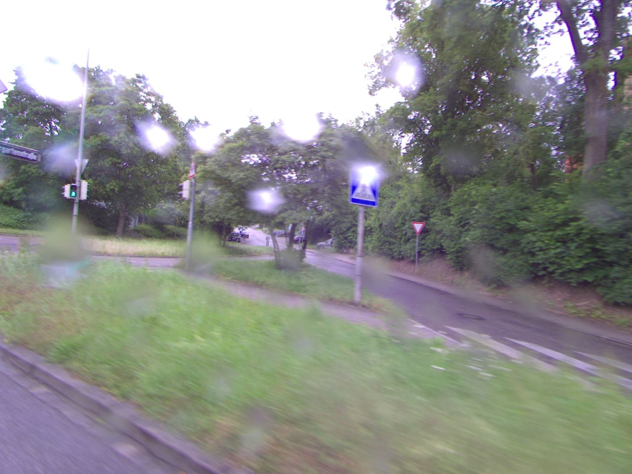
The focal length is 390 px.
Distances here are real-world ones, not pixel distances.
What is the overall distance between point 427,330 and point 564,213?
790 cm

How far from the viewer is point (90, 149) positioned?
33.9 metres

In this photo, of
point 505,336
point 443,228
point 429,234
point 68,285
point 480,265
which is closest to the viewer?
point 68,285

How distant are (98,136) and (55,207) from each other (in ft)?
30.2

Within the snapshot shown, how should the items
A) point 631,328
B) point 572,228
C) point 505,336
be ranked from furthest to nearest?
point 572,228 > point 631,328 > point 505,336

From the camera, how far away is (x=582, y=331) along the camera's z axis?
998 cm

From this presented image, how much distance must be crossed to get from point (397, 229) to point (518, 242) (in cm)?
1194

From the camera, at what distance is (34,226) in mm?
31933

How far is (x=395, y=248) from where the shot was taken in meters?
26.7

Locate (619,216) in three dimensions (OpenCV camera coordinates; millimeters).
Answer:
(9383, -618, 11683)

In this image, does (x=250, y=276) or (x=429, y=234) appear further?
(x=429, y=234)

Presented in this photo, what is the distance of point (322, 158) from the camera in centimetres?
1102

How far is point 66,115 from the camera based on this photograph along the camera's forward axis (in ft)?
112

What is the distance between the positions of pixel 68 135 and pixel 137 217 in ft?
64.3

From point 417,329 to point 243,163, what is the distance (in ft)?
22.5

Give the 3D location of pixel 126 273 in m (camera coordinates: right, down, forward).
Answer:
(-3.27, 0.62, 6.88)

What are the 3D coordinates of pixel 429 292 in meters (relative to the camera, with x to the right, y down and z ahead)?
(4.76, 2.23, 16.09)

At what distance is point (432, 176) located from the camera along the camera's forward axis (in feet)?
90.0

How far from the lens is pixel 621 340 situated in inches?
361

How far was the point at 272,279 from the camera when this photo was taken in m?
11.8

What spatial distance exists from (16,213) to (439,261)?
106 feet

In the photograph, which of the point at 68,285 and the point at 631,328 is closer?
the point at 68,285

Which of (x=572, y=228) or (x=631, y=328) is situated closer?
(x=631, y=328)
